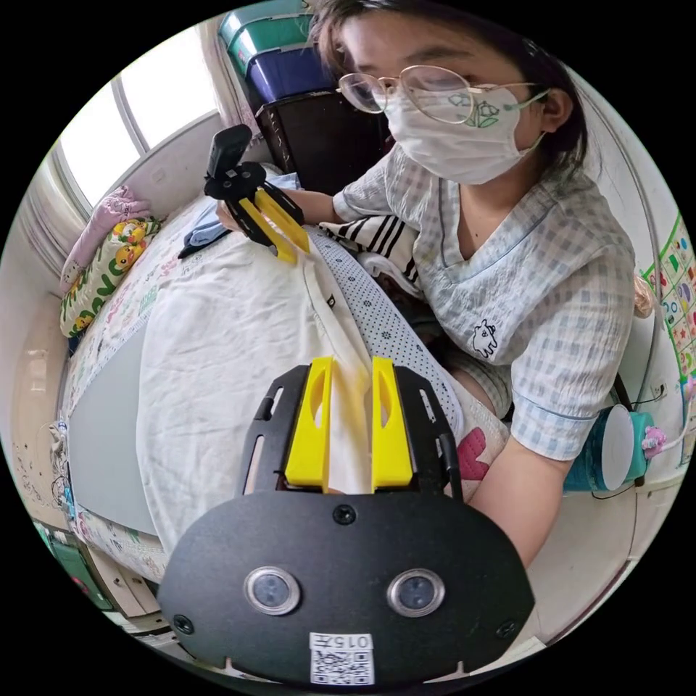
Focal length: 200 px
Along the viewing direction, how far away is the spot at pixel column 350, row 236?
0.537 meters
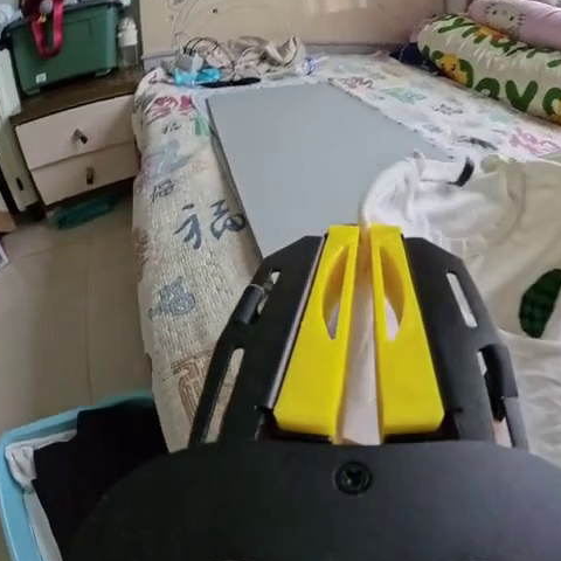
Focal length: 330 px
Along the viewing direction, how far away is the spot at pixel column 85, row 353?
1.468 meters
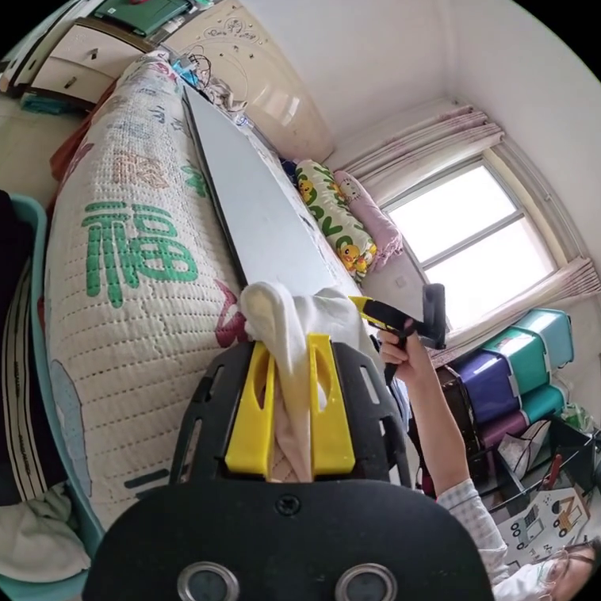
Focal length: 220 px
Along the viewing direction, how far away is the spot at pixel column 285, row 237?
0.774 meters
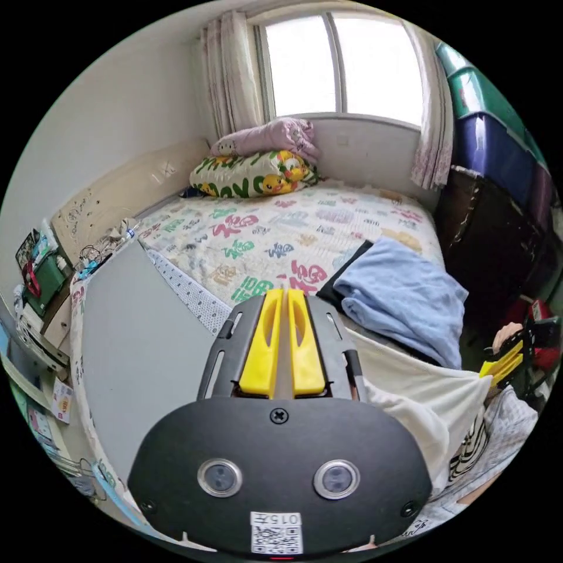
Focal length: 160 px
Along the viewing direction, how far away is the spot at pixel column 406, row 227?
1.015 meters
